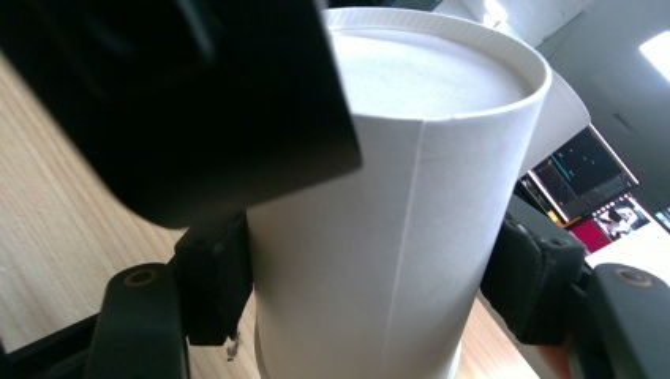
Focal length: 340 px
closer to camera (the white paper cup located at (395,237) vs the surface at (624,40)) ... the white paper cup located at (395,237)
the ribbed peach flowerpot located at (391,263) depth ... no ribbed peach flowerpot in view
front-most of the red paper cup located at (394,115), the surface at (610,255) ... no red paper cup visible
